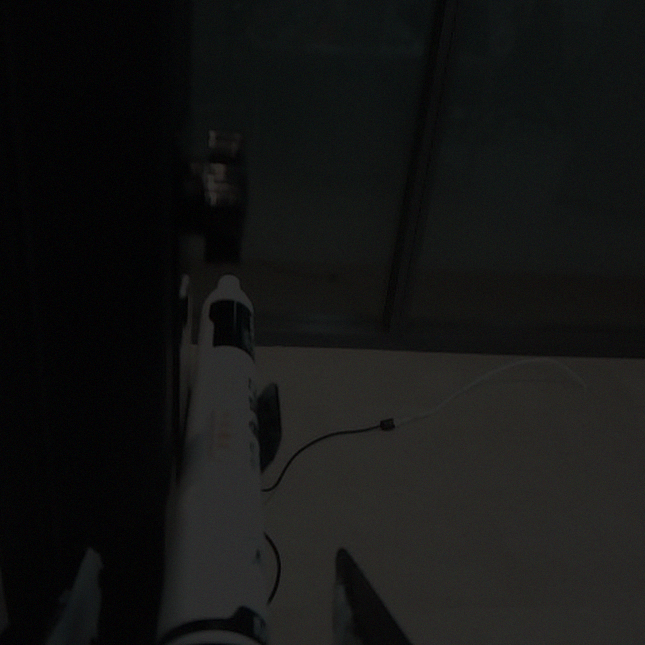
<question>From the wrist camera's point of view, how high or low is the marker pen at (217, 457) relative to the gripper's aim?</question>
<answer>Up: 4 millimetres</answer>
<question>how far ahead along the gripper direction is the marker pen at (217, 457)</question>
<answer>18 millimetres</answer>
